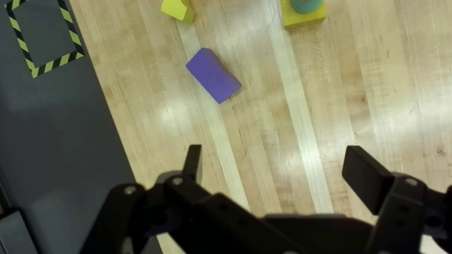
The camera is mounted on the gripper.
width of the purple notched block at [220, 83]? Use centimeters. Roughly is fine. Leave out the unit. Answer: 4
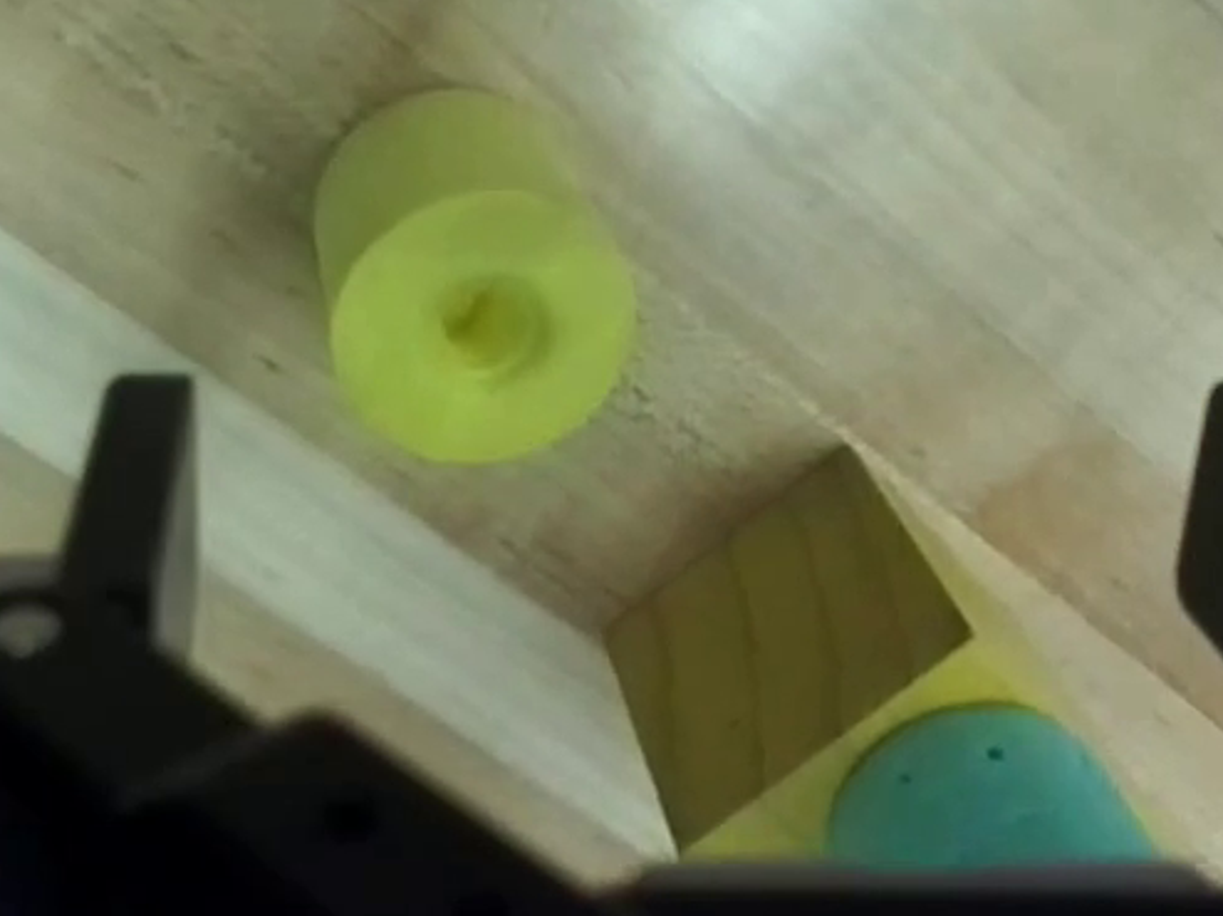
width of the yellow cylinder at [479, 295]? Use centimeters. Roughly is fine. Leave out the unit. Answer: 4
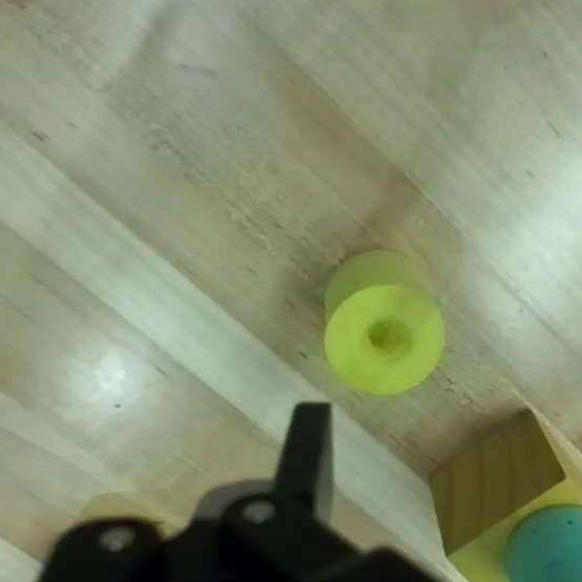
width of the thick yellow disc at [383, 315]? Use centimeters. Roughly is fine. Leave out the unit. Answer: 4
